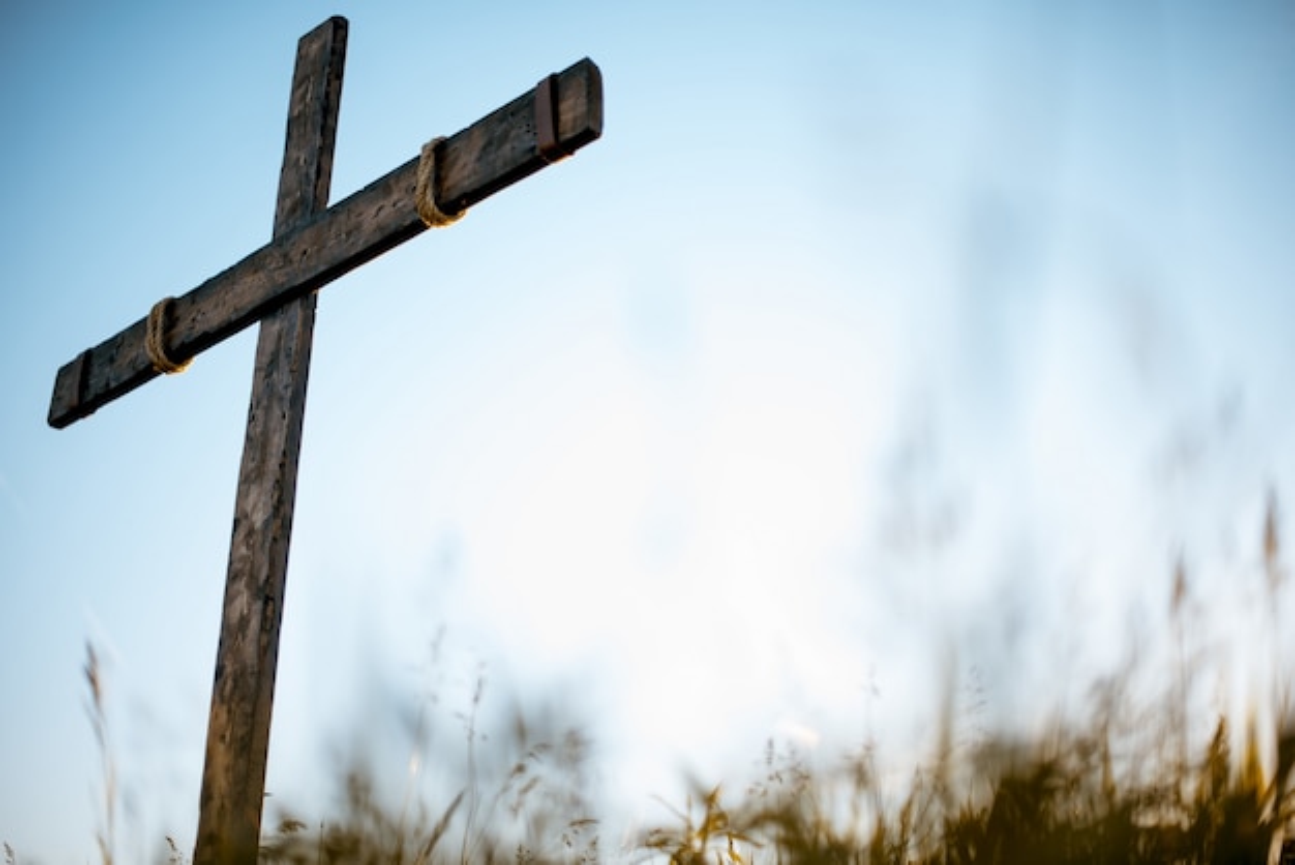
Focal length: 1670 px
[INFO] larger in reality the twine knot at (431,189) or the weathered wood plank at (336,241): The weathered wood plank.
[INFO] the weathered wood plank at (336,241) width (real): 0.2 m.
